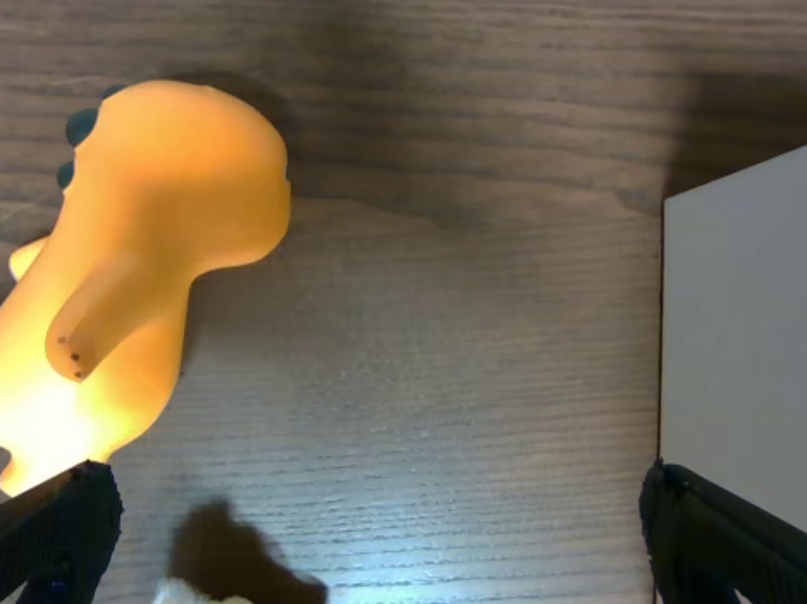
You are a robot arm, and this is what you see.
**Question:** would 0.12 m of forward travel leave the gripper short of the orange toy at [50, 391]
[A] No [B] Yes
**Answer:** [A]

**Question:** does the gripper need to shift left to line up with the orange toy at [50, 391]
[A] Yes [B] No
**Answer:** [A]

